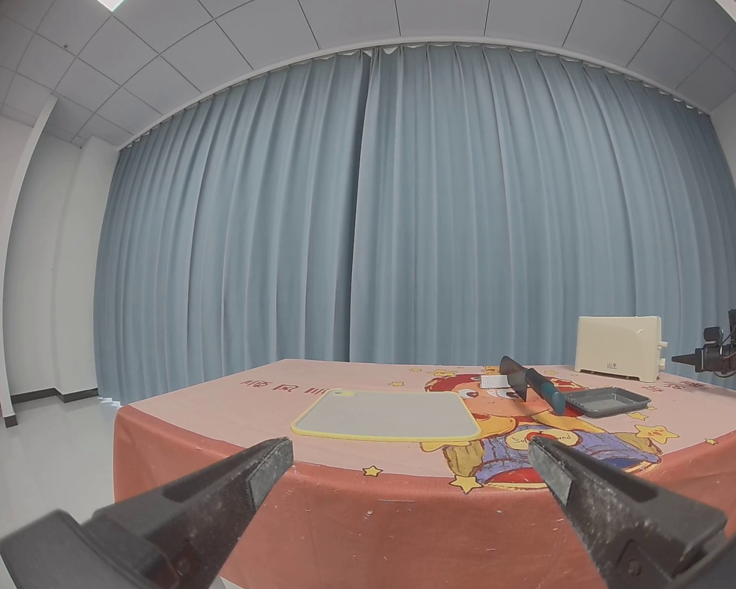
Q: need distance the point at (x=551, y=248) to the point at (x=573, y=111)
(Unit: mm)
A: Close to 1035 millimetres.
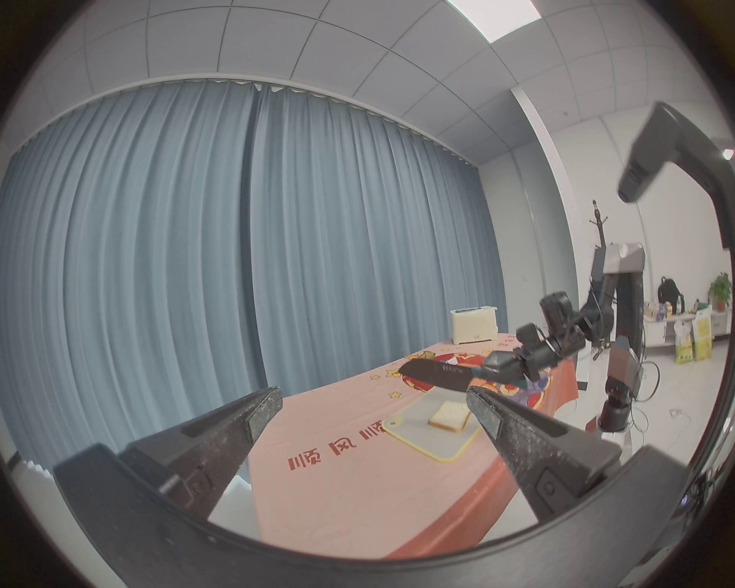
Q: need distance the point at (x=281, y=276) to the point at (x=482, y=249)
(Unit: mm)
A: Close to 2464 millimetres.
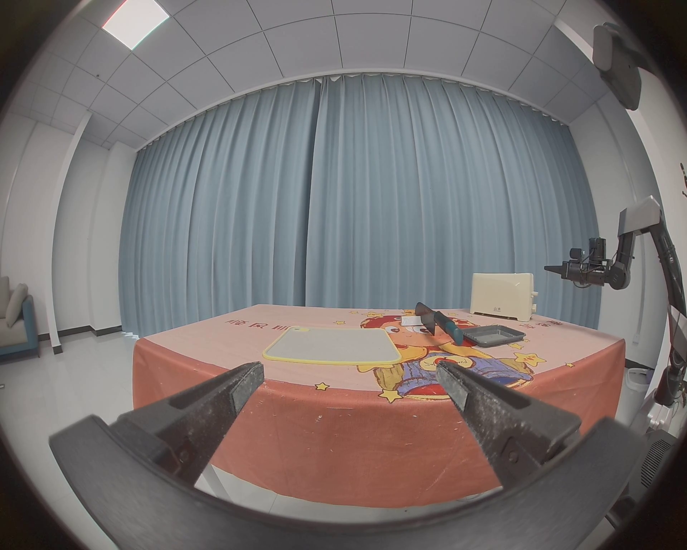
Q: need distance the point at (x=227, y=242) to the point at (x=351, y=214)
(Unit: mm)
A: Close to 1055 millimetres.
